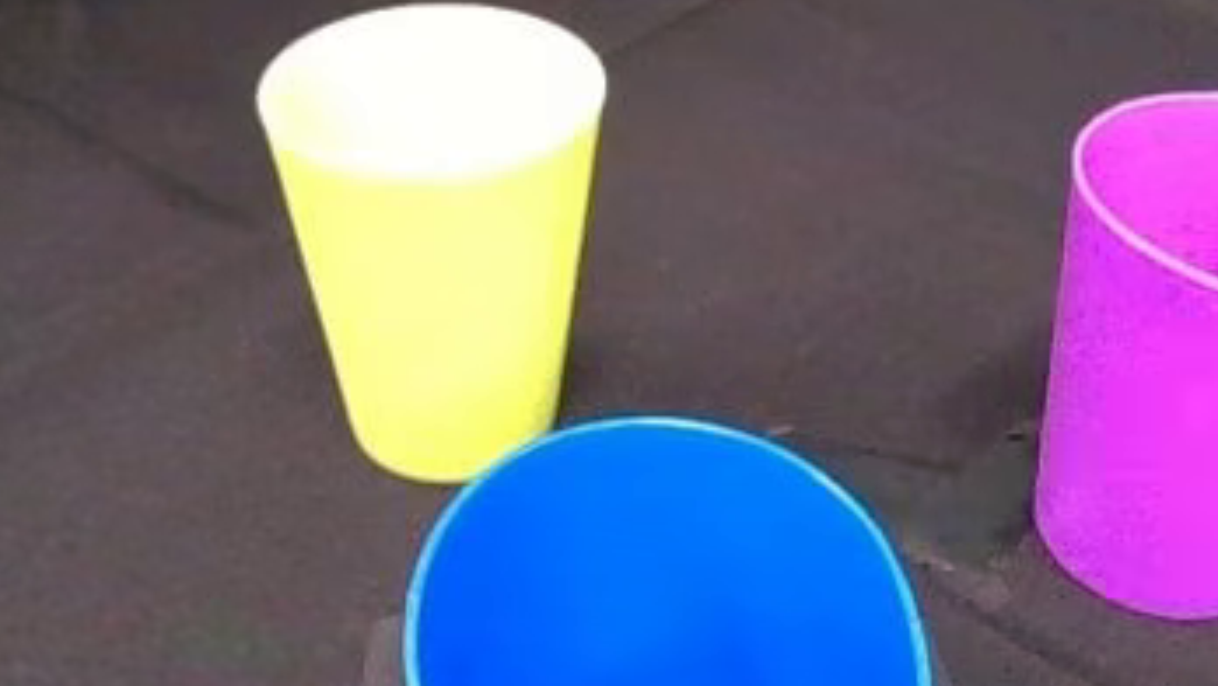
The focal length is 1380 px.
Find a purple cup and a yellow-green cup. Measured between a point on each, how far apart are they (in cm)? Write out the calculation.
Purple cup: at (1163, 470), depth ~ 23.1 cm
Yellow-green cup: at (432, 127), depth ~ 28.6 cm
Offset across the image ~ 14.2 cm
Depth offset = 28.6 - 23.1 = 5.5 cm
Distance = sqrt(offset across the image**2 + depth offset**2) = sqrt(14.2**2 + 5.5**2) = 15.2 cm
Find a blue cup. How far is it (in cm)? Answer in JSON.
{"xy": [666, 645], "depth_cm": 18.4}
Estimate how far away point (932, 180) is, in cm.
37.6
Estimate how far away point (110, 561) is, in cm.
26.7
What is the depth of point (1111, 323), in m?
0.22
